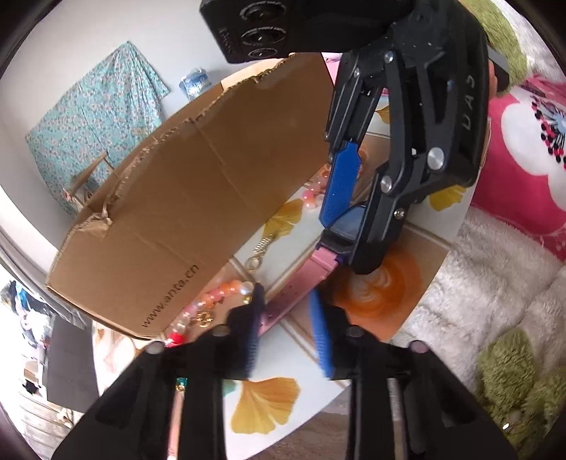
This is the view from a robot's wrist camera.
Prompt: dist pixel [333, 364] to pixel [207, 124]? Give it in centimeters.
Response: 14.0 centimeters.

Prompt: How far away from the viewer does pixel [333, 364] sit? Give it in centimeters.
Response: 6.1 centimeters.

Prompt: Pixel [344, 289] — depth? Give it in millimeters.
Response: 117 millimeters.

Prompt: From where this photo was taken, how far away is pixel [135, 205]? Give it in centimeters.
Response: 11.0 centimeters.

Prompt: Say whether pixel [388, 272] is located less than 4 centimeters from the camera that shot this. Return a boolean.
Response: False

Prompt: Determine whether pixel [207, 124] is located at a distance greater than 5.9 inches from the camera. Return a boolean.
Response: False

